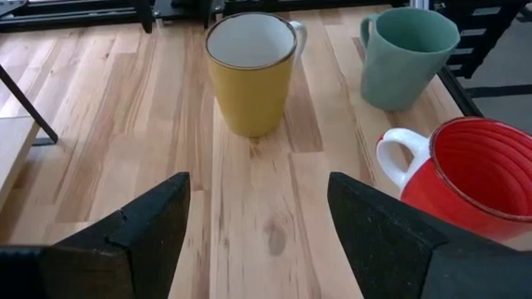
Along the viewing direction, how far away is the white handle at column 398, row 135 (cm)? around 25.9 cm
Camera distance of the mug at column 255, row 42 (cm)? around 32.1 cm
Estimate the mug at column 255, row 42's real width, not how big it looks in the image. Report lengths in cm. around 8.8 cm
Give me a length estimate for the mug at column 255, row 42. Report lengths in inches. around 5.3 in
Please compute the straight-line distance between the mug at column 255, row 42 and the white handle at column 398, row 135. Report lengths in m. around 0.166 m
